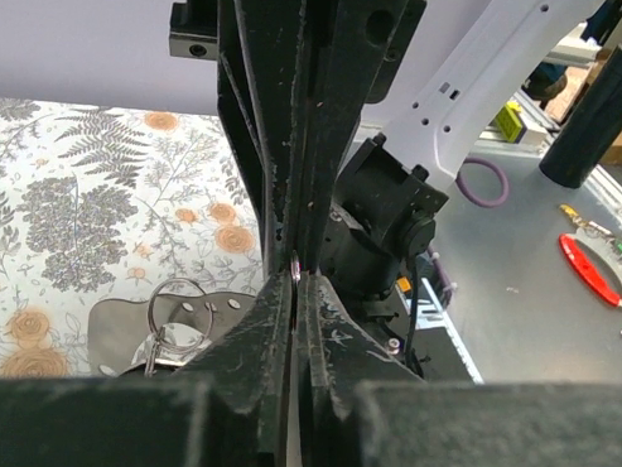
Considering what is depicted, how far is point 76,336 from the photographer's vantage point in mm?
420

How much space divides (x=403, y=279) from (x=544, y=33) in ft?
0.90

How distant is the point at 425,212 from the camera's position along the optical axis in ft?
1.46

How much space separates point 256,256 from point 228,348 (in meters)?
0.45

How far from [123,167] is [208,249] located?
0.14m

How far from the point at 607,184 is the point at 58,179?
794 millimetres

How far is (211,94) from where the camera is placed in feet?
2.35

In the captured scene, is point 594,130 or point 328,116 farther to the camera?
point 594,130

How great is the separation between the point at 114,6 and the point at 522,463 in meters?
0.68

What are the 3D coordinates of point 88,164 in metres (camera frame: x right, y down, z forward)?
(-0.236, -0.073, 0.571)

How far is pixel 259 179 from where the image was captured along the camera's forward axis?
177mm

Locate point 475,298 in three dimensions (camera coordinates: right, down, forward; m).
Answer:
(0.173, 0.068, 0.574)

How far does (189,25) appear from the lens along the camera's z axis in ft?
0.59

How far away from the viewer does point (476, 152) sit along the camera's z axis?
0.82 meters

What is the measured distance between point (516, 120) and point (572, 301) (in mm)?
378

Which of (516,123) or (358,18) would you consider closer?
(358,18)

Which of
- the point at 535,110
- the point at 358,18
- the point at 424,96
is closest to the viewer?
the point at 358,18

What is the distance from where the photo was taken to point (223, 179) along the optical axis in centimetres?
61.5

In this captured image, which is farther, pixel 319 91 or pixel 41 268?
pixel 41 268

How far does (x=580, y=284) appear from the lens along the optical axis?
2.123 feet

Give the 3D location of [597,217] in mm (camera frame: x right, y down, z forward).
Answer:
(410, -23, 774)

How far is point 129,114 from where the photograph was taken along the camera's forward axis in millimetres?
658

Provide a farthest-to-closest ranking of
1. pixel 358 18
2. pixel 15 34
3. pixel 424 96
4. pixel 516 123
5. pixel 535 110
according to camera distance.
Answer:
pixel 535 110 → pixel 516 123 → pixel 15 34 → pixel 424 96 → pixel 358 18
